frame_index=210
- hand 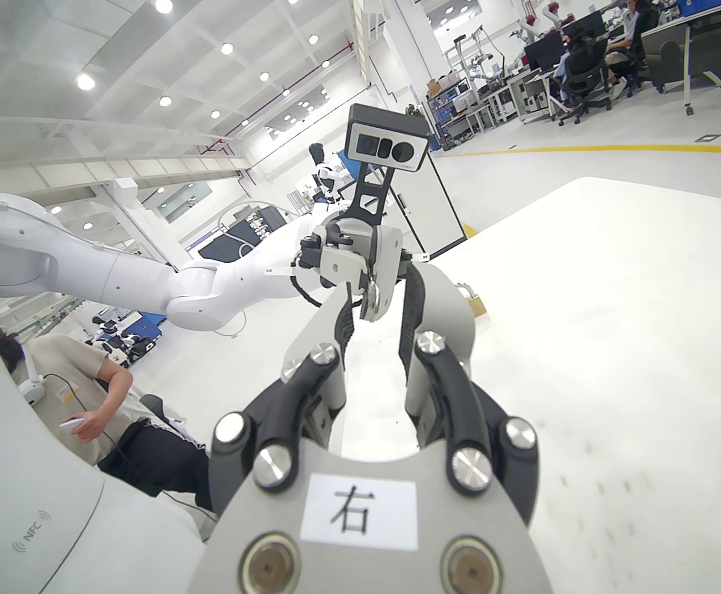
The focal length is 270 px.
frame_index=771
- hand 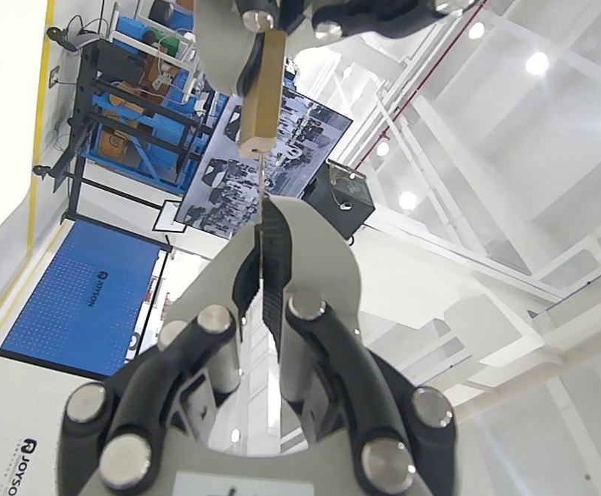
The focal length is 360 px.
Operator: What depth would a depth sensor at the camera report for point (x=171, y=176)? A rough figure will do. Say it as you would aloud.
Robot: Two hundred seventy-six centimetres
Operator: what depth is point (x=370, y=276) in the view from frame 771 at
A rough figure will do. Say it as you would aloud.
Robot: Three hundred sixty-five centimetres
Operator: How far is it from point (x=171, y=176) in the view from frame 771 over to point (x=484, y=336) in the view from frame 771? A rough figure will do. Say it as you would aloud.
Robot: Three hundred thirty-one centimetres
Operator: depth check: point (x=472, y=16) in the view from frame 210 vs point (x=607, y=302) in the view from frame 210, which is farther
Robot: Point (x=472, y=16) in the view from frame 210
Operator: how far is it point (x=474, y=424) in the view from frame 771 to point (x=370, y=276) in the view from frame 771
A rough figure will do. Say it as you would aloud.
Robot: Two hundred seventy-one centimetres
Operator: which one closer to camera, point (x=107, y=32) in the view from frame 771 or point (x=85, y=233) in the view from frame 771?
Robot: Point (x=107, y=32) in the view from frame 771
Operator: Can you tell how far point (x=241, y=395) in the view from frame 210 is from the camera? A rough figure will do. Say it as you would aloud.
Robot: Two hundred twenty-six centimetres
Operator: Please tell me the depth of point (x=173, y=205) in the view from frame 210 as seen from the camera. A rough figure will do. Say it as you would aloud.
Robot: Five hundred eighty-nine centimetres
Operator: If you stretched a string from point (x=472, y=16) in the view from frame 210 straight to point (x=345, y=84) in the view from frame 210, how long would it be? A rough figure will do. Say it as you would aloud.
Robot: Two hundred ninety-four centimetres
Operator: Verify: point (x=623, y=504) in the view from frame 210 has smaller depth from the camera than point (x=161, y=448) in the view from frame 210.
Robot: Yep
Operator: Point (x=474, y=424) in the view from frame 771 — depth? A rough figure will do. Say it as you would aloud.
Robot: Four hundred eighty-five centimetres
